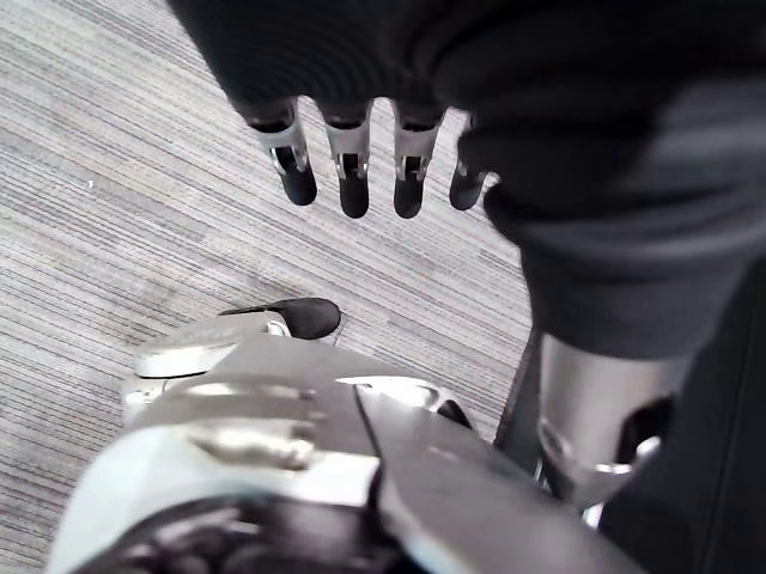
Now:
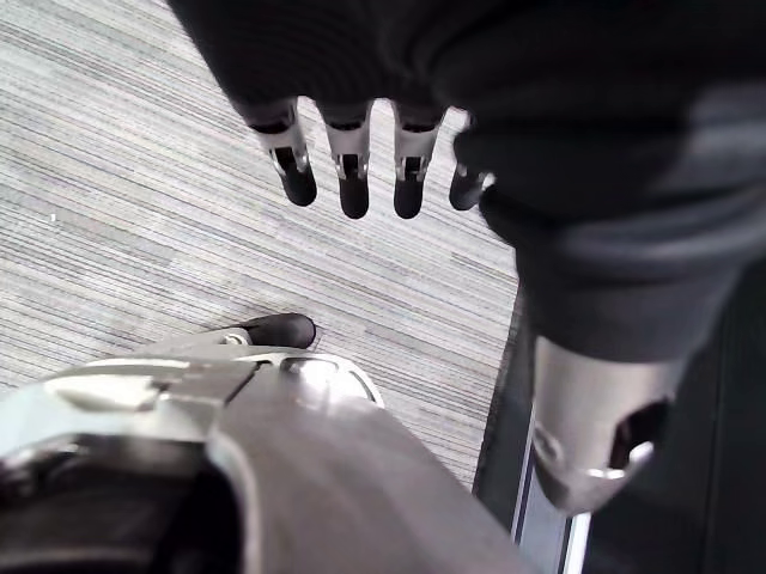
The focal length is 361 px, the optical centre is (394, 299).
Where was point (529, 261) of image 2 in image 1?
on the gripper
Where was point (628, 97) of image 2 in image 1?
on the gripper
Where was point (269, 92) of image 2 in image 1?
on the gripper
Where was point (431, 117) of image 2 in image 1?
on the gripper
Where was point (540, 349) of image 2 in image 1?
on the gripper
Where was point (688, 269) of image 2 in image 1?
on the gripper
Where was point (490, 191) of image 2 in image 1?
on the gripper
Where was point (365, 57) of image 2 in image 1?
on the gripper
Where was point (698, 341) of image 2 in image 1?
on the gripper
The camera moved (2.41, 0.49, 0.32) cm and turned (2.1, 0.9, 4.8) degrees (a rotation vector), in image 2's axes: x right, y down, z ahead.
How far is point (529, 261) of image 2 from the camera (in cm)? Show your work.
Match in image 1: it moves with the camera, so can't triangulate
Depth: about 6.2 cm
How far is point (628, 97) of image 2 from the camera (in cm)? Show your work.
Match in image 1: it moves with the camera, so can't triangulate
Depth: about 4.3 cm
